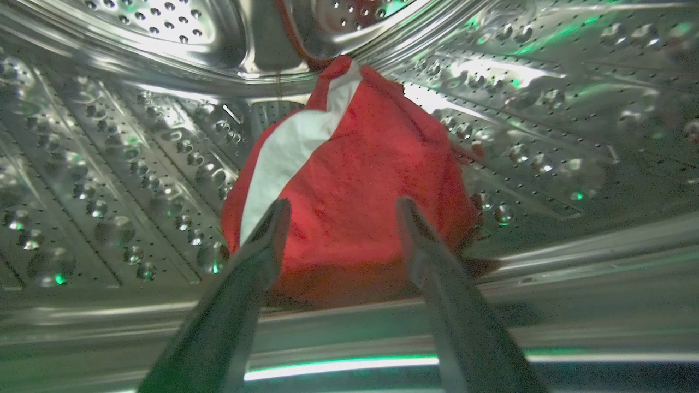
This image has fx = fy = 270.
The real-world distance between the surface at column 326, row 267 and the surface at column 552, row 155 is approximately 7.2 inches.
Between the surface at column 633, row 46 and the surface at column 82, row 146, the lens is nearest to the surface at column 633, row 46.
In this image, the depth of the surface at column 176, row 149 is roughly 10.4 inches.
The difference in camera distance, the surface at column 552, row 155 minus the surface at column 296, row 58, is -4.9 inches.
